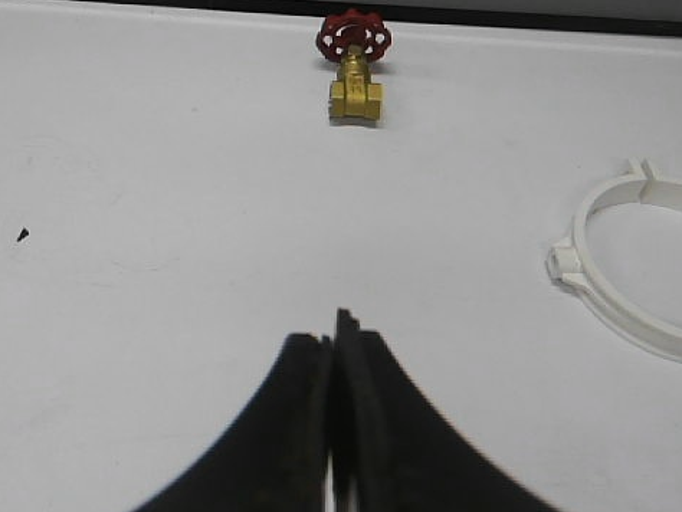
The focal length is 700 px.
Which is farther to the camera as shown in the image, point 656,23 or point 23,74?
point 656,23

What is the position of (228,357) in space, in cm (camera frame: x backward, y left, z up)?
(-35.3, 5.6, -5.0)

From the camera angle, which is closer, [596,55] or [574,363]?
[574,363]

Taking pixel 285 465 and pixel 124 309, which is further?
pixel 124 309

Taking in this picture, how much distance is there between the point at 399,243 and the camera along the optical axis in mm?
408

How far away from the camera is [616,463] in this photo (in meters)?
0.338

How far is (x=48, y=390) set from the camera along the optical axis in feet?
1.097

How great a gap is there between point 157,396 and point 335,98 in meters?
0.220

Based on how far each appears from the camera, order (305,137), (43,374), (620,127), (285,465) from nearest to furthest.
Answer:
(285,465), (43,374), (305,137), (620,127)

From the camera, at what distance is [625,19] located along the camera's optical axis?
552mm

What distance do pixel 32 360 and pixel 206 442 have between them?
9.5cm

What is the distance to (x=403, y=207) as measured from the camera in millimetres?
426

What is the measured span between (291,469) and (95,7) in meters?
0.517

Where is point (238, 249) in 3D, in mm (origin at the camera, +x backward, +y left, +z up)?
(-395, 58, 4)

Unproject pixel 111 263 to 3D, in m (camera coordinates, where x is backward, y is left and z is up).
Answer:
(-0.381, 0.124, -0.004)

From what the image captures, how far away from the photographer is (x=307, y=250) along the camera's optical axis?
39.9 centimetres

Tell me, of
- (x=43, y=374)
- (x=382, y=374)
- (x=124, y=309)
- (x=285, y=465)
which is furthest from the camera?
(x=124, y=309)

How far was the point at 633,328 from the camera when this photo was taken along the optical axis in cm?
37.9

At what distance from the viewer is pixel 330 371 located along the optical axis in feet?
0.369

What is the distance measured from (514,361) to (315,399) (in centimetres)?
28.6

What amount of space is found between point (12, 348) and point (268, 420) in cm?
29.5

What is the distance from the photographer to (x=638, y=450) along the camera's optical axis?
34.3cm

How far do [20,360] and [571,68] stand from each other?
0.419 m
